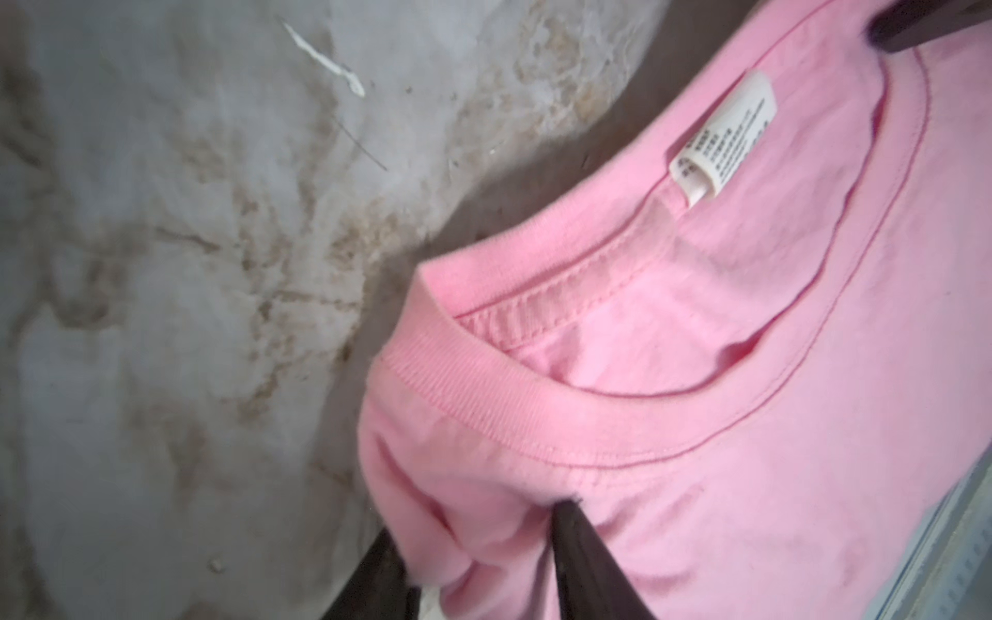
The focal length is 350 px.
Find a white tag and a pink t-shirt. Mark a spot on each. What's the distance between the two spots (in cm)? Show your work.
White tag: pixel (704, 166), depth: about 9.4 cm
Pink t-shirt: pixel (721, 369), depth: about 11.2 cm
Offset across the image: about 5.6 cm
Depth offset = 11.2 - 9.4 = 1.8 cm
Straight-line distance = sqrt(offset across the image^2 + depth offset^2) = sqrt(5.6^2 + 1.8^2) = 5.9 cm
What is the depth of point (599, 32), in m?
0.09
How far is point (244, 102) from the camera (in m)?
0.07
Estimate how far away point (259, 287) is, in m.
0.07
